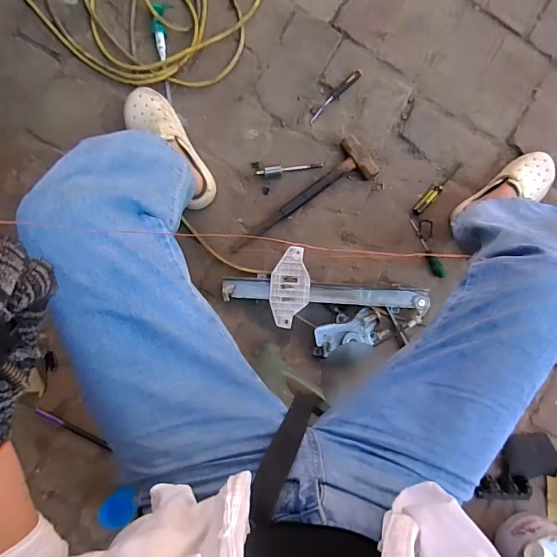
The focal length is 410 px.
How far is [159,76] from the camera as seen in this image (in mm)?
942

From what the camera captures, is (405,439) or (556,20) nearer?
(405,439)

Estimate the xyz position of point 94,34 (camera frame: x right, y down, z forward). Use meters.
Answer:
(-0.389, -0.520, 0.957)

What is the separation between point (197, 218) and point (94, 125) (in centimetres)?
30.7

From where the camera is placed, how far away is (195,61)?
949mm

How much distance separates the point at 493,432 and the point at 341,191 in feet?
2.02

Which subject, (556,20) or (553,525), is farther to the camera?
(556,20)

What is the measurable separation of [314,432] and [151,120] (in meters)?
0.70

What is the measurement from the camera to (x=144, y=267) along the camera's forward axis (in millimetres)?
490

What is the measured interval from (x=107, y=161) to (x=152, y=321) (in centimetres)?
26.5

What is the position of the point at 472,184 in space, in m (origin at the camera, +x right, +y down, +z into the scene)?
(0.455, -0.216, 0.939)

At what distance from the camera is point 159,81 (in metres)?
0.94

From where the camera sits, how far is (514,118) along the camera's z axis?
941 millimetres

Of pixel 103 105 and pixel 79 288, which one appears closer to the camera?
pixel 79 288

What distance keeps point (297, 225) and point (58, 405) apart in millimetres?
663

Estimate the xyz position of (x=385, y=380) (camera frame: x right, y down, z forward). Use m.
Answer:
(0.142, 0.136, 0.525)

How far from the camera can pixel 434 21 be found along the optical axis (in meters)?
0.96

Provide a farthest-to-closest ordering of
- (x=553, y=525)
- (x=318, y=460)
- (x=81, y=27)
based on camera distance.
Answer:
(x=81, y=27), (x=553, y=525), (x=318, y=460)

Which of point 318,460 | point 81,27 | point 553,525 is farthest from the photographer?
point 81,27

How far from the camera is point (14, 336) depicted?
0.740 feet

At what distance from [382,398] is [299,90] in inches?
28.53

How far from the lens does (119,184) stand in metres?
0.58

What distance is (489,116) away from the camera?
94.1 cm
